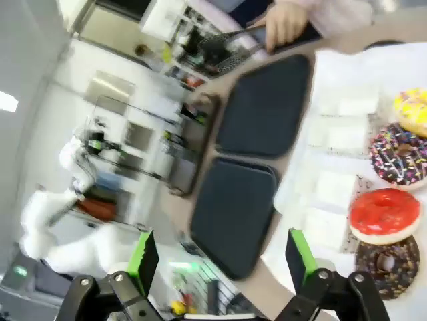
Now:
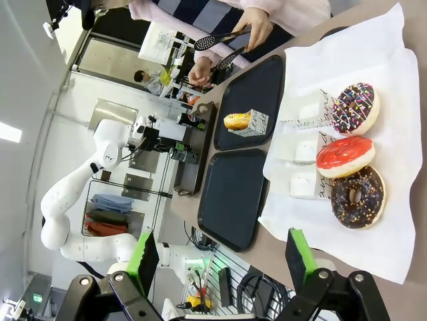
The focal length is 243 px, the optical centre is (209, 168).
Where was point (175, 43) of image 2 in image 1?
[182, 20]
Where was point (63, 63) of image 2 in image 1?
[64, 30]
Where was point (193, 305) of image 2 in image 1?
[177, 311]
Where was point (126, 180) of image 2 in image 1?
[118, 157]
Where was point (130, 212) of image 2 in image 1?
[119, 191]
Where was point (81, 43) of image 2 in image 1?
[85, 11]
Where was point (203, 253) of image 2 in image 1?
[191, 257]
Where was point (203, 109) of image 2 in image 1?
[205, 100]
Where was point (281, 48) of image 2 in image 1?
[310, 47]
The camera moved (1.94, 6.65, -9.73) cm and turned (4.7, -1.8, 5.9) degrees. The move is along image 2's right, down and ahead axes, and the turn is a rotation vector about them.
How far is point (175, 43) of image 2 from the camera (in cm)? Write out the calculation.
Match in image 1: (182, 20)
Lens distortion: too large to triangulate
Depth ≈ 264.9 cm
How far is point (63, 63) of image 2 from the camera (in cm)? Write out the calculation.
Match in image 1: (64, 30)
Lens distortion: too large to triangulate
Depth ≈ 326.1 cm
